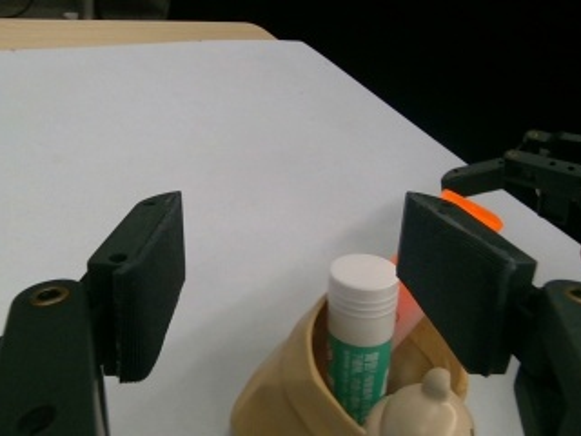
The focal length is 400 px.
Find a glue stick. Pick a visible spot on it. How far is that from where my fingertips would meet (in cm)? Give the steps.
Where the fingertips would meet: at (300, 244), depth ≈ 11.4 cm
Glue stick: at (364, 278), depth ≈ 14.3 cm
Ahead = object depth - fingertip depth = 14.3 - 11.4 = 2.9 cm
Right of the fingertips ≈ 2.6 cm
Down from the fingertips ≈ 1.5 cm
Total distance = √(ahead² + right² + down²) = √(2.9² + 2.6² + 1.5²) = 4.2 cm
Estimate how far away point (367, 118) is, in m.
0.481
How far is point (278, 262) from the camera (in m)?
0.271
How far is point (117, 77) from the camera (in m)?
0.357
